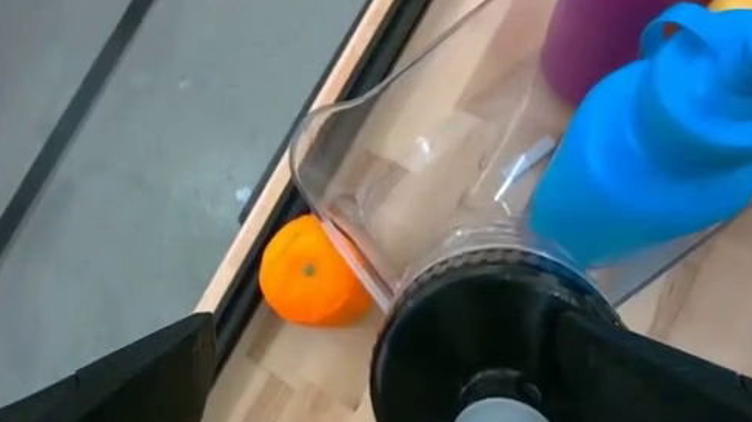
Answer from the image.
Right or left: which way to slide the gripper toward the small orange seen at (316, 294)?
Left
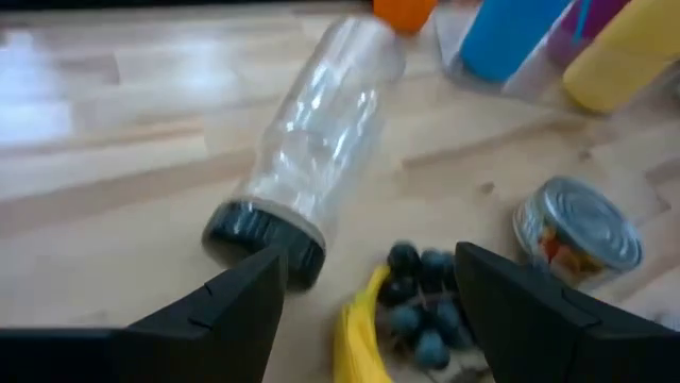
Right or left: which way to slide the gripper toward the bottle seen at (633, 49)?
Right
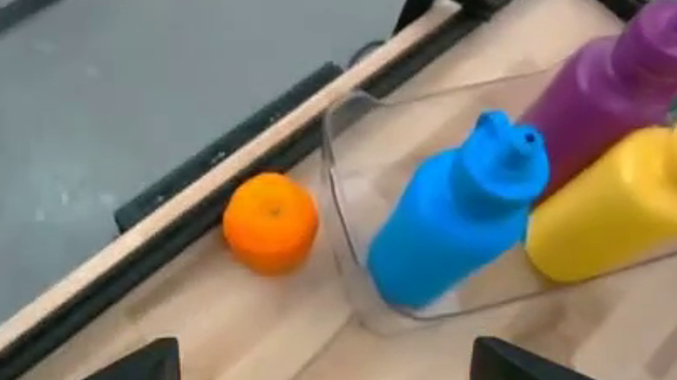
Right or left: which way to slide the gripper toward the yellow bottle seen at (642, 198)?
Right
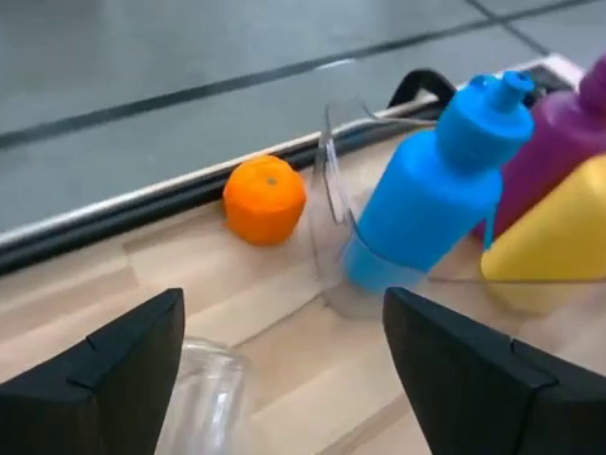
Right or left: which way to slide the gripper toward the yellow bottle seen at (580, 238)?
Right
